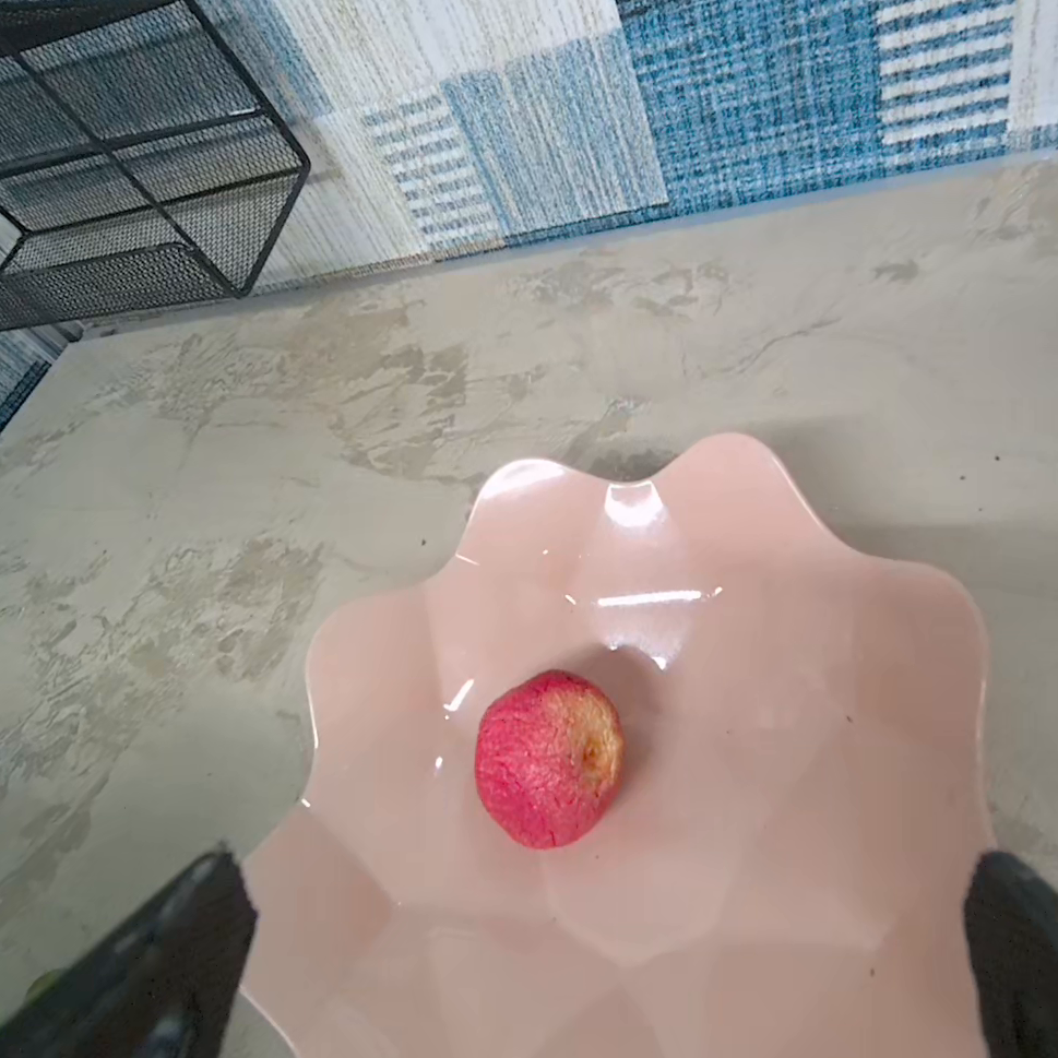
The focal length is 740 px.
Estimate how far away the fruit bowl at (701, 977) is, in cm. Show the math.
Real span: about 23.0 cm
Edge pixels: (305, 791), (981, 791)
Apparent span = 981 - 305 = 676 px
Distance = focal length * real span / apparent span = 740 * 23.0 / 676 = 25.2 cm
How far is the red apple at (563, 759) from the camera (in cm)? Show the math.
Real span: about 5.1 cm
Edge pixels: (474, 759), (621, 759)
Apparent span = 621 - 474 = 147 px
Distance = focal length * real span / apparent span = 740 * 5.1 / 147 = 25.7 cm
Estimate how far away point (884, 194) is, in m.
0.433
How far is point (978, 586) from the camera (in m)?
0.287
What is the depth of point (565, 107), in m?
0.484
